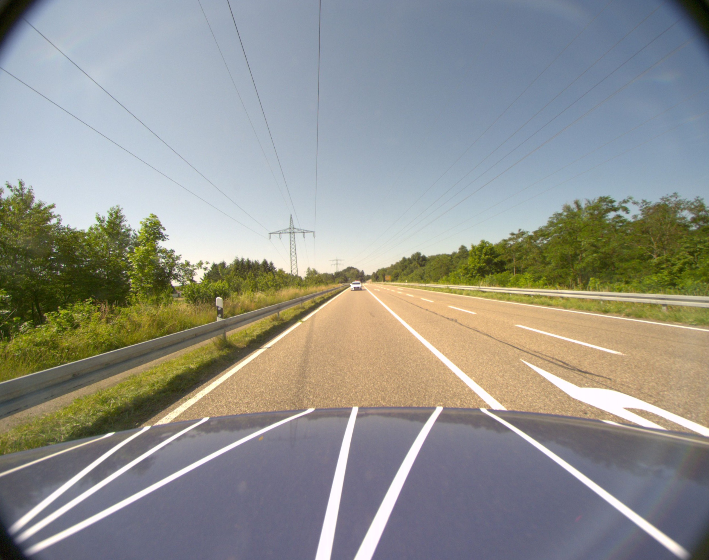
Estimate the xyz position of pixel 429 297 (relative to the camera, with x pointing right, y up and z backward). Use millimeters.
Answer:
(6375, -1239, -21451)

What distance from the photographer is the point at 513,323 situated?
842 cm

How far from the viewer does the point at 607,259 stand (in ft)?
59.8

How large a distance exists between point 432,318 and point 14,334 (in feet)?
41.1

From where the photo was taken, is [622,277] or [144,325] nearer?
[144,325]

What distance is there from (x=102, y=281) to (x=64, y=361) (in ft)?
48.4

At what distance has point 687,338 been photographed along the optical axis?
5969 mm

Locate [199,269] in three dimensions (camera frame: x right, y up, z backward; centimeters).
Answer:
(-1191, 102, -1901)

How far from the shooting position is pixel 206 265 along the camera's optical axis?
18.8 metres

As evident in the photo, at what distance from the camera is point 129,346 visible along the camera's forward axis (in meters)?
6.97

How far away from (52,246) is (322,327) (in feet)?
59.5

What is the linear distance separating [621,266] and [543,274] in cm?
695

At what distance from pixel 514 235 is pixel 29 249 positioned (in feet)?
128

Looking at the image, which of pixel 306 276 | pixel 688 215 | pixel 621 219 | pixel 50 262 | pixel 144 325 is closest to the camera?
pixel 144 325

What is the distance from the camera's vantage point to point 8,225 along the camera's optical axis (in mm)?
12775

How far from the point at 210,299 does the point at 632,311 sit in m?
17.9

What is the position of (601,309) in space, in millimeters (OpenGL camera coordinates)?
(9382, -1003, -9498)

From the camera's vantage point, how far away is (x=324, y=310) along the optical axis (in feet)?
47.3

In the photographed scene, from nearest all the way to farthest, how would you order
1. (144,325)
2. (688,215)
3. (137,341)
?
(137,341) → (144,325) → (688,215)

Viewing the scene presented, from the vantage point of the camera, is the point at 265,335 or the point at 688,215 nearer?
the point at 265,335

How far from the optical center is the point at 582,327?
7.57 meters

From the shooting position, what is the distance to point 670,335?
6.24 metres

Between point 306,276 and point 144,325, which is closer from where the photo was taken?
point 144,325
